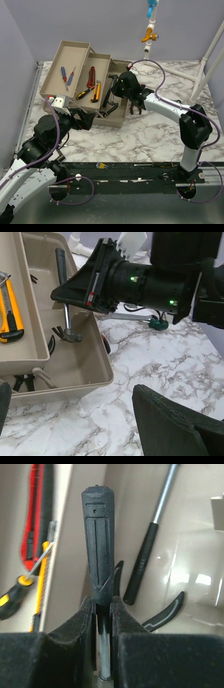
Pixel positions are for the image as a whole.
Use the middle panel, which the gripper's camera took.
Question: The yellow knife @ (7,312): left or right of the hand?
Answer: Left.

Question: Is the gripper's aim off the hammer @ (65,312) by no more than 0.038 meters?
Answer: No.

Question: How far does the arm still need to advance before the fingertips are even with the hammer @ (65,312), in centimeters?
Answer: Around 21.3 centimeters.

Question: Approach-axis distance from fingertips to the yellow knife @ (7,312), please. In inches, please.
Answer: Around 7.5 inches.

